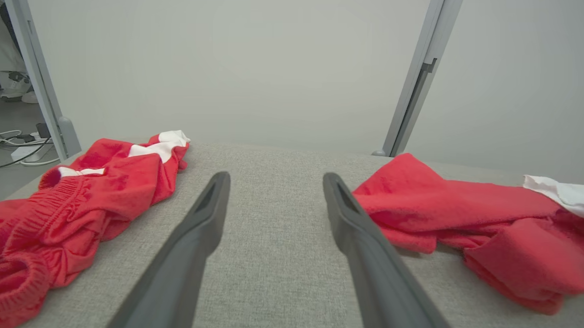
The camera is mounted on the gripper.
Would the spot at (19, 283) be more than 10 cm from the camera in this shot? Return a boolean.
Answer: True
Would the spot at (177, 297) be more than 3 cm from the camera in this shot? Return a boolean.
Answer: True
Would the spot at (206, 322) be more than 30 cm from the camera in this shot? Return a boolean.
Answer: False
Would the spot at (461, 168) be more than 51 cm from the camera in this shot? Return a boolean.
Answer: False
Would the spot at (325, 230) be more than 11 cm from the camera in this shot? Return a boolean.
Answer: True
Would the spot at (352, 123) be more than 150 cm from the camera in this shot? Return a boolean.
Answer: False
